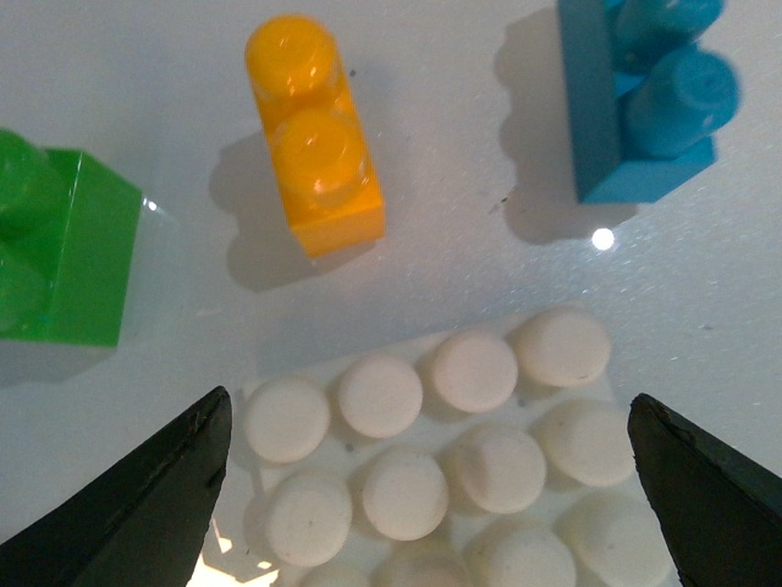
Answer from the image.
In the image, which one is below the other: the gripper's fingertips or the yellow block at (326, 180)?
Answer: The gripper's fingertips
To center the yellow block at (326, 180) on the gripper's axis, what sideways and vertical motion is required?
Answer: Left 2.7 centimeters and up 2.8 centimeters
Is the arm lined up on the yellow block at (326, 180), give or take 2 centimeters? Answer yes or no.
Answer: No
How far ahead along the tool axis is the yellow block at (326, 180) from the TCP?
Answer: 6.7 centimeters
